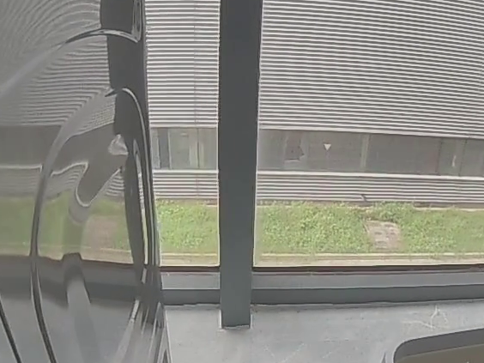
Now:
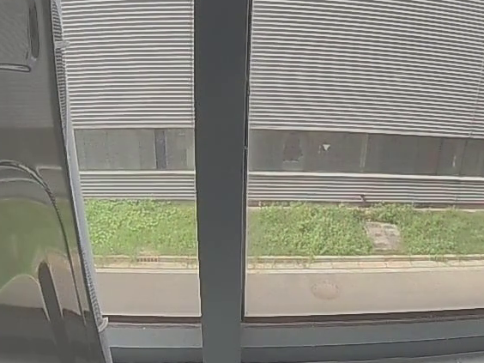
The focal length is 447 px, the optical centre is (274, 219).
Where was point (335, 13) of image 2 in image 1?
[328, 13]
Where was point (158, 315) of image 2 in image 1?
[178, 265]
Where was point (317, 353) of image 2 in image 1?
[314, 296]
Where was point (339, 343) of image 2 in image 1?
[333, 288]
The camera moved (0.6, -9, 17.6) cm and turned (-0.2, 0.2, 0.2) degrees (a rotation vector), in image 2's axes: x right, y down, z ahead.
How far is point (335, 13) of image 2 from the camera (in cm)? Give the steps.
Same point in image 1: (328, 13)
Lens distortion: too large to triangulate
Depth ≈ 66.8 cm
